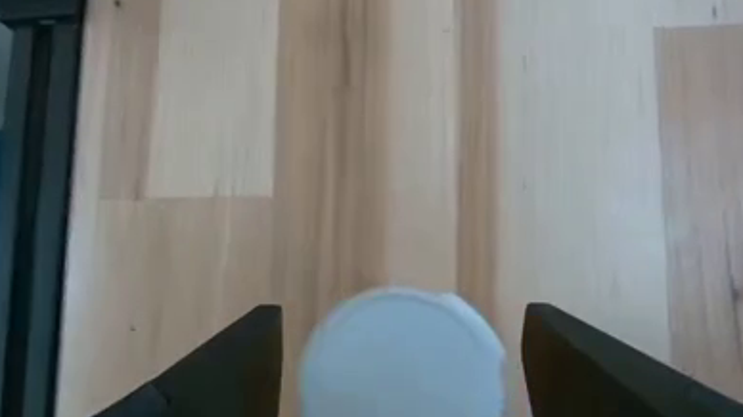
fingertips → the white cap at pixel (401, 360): 2.4 cm
